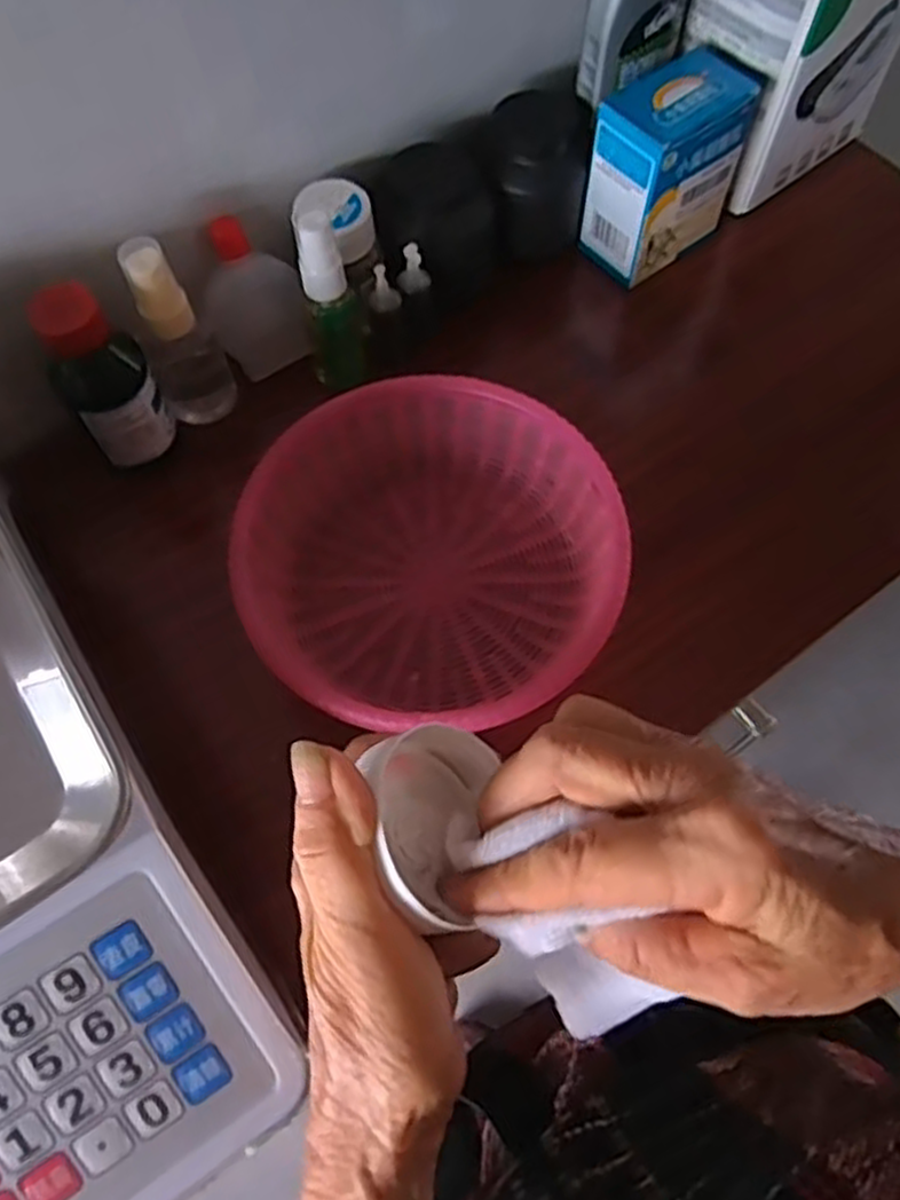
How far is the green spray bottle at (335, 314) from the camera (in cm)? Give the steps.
Edge pixels: (313, 211), (348, 390)
True size ≈ 9.1 cm
Apparent size = √((348 - 313)² + (390 - 211)²) = 182 px
Focal length ≈ 840 px
Distance = focal length · true size / apparent size = 840 · 9.1 / 182 = 42.0 cm
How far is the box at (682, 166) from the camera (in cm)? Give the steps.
Edge pixels: (707, 49), (624, 286)
True size ≈ 13.8 cm
Apparent size = √((707 - 624)² + (286 - 49)²) = 251 px
Distance = focal length · true size / apparent size = 840 · 13.8 / 251 = 46.2 cm
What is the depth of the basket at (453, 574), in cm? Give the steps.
Edge pixels: (228, 552), (630, 552)
True size ≈ 18.5 cm
Apparent size = 630 - 228 = 402 px
Distance = focal length · true size / apparent size = 840 · 18.5 / 402 = 38.7 cm
